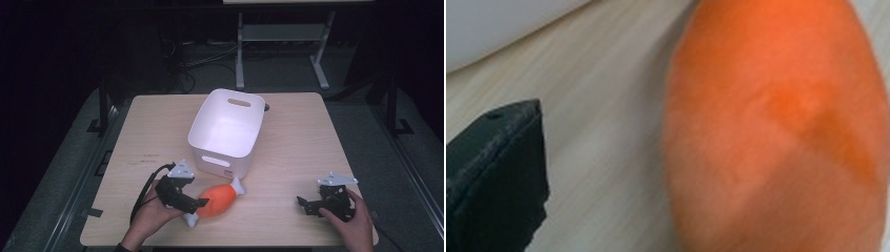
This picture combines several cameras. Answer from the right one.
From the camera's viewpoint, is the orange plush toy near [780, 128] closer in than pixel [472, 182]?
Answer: Nope
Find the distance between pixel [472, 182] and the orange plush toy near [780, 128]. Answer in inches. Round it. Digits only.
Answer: 3
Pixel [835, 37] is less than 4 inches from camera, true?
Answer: Nope
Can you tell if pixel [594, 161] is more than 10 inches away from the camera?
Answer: Nope
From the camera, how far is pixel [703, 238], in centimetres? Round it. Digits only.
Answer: 13
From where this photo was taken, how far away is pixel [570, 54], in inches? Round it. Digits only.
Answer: 7
